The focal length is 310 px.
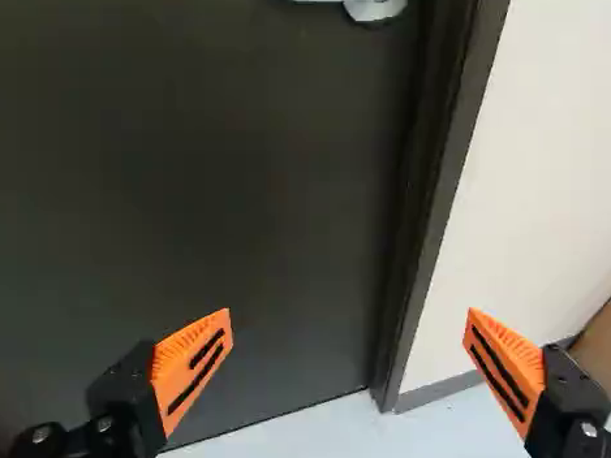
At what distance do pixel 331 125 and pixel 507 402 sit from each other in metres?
0.36

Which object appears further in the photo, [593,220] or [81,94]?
[593,220]

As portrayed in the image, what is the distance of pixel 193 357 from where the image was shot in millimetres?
149

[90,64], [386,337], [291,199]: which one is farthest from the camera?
[386,337]

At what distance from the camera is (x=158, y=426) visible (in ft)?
0.40

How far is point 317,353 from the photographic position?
71.5 cm

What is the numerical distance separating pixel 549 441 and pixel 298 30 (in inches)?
15.54

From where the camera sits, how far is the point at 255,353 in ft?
2.16

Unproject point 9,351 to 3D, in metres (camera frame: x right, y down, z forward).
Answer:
(-0.459, 0.193, 0.517)

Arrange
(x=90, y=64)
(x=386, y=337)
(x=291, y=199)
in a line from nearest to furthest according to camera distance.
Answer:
1. (x=90, y=64)
2. (x=291, y=199)
3. (x=386, y=337)

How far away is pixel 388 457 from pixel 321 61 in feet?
3.06

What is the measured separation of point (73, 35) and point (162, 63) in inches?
2.96

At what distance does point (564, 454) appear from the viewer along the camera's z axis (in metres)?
0.08

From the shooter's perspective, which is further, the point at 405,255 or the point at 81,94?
the point at 405,255

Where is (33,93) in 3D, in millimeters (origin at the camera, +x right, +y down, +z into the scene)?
(-268, -134, 342)

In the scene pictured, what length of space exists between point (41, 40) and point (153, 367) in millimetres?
350

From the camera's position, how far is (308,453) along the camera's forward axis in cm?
81.7

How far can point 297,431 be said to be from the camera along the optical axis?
0.86m

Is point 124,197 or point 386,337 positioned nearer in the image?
point 124,197

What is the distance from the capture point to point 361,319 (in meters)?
0.67

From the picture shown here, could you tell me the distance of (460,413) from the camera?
33.13 inches

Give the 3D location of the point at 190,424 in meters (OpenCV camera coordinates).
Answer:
(-0.284, 0.488, 0.778)

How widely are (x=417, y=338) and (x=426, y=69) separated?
20.56 inches
